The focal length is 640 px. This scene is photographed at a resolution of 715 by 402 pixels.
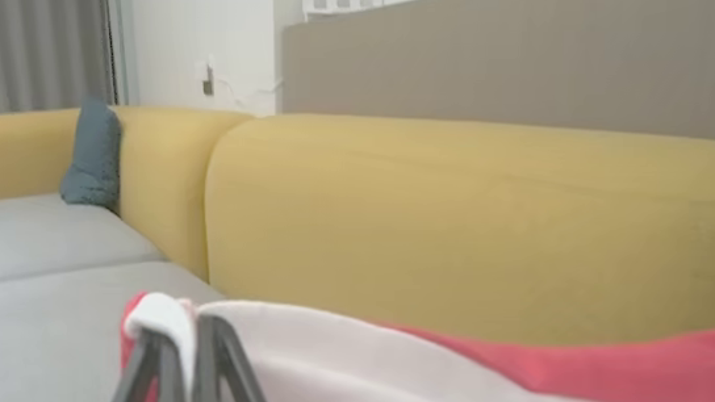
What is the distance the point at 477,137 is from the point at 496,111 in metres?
0.32

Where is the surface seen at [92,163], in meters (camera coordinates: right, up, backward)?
(-0.933, 0.148, -2.192)

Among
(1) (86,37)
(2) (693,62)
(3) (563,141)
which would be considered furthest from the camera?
(1) (86,37)

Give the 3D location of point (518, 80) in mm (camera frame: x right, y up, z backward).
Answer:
(245, 188, -1153)

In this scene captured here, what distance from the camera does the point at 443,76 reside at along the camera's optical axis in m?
1.30

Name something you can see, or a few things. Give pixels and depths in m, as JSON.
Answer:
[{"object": "teal cushion", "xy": [95, 154], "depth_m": 2.183}]

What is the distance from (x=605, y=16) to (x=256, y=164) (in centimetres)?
61.1

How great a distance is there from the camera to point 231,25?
2.05 m

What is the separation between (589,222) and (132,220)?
1668 mm

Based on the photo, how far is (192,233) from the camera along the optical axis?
1.59 metres

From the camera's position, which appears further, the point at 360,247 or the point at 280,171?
the point at 280,171

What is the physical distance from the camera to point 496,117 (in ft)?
3.92

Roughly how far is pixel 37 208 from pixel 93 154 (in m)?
0.28

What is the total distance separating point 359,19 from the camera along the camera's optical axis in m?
1.50

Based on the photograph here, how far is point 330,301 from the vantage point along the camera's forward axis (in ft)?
3.41

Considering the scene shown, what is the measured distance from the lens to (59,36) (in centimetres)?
326.3

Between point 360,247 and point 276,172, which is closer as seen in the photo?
point 360,247

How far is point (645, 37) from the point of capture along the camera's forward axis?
969 mm
